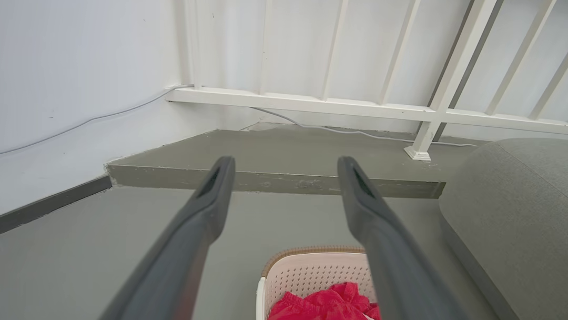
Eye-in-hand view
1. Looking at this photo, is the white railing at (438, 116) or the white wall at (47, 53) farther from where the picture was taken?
white railing
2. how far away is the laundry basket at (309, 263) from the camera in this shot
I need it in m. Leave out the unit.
0.491
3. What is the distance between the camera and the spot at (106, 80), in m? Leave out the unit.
0.578
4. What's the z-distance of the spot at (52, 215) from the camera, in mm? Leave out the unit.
614
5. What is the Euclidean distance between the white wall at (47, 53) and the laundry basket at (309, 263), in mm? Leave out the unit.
659
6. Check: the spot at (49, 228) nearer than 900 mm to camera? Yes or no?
Yes
